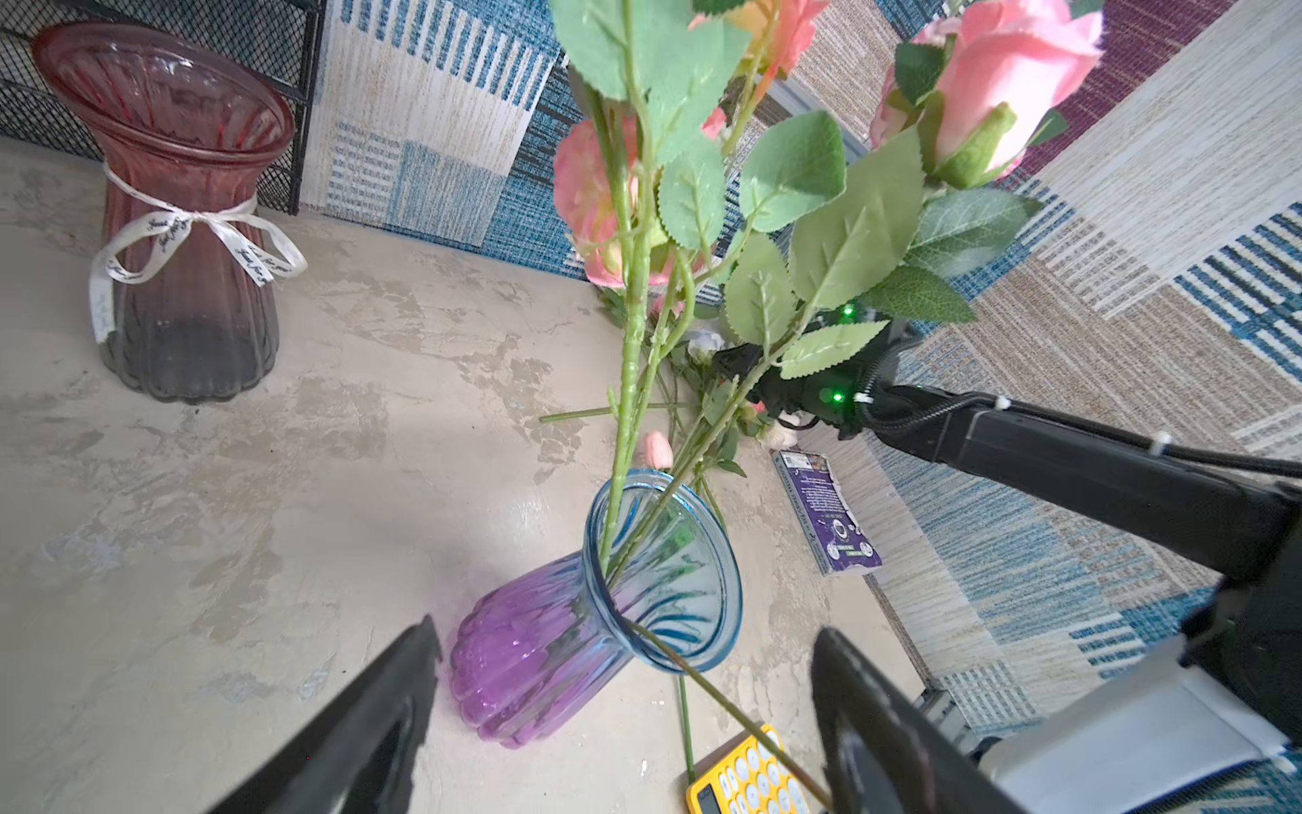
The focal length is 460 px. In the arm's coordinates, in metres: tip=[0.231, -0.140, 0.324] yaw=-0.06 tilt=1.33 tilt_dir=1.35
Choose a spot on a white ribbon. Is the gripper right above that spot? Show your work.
White ribbon: at (242, 250)
Spot straight below the gripper: below the image
Gap right in the image ≈ -0.179 m
Gap up in the image ≈ 0.228 m
Image right, in the arm's axes = (cos(yaw), sin(yaw)) = (cos(-0.06), sin(-0.06)) = (0.998, -0.060)
Image up, in the arm's axes = (-sin(yaw), cos(yaw)) = (0.060, 0.998)
Move = gap right · image right + gap up · image up = -0.179 · (0.998, -0.060) + 0.228 · (0.060, 0.998) = (-0.165, 0.238) m
Target = tip + move = (0.231, -0.140) + (-0.165, 0.238) = (0.066, 0.098) m
Distance to move = √((-0.165)² + 0.238²) = 0.290 m
Lined up (within 0.02 m)? 0.290 ≥ 0.02, so no
